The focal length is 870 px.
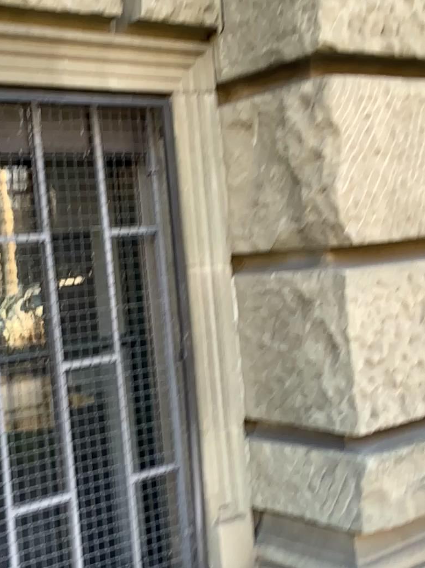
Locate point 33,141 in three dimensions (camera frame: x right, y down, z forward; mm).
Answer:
(-490, -390, 2372)

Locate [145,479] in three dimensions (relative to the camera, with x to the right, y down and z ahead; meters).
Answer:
(-0.20, 0.59, 2.62)

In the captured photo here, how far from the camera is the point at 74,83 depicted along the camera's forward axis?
2332mm

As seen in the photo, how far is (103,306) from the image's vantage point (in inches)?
97.4

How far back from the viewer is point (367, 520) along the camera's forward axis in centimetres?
237

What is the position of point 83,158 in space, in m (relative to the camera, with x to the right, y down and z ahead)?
(-0.38, -0.36, 2.52)

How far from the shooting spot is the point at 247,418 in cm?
260

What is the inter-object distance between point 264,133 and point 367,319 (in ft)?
1.94

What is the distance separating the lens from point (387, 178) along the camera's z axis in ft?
8.06

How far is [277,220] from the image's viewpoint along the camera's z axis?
2463 millimetres

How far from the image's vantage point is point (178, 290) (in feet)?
8.64

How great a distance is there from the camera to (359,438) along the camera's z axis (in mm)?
2400

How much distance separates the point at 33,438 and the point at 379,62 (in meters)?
1.40

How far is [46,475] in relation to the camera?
2388mm
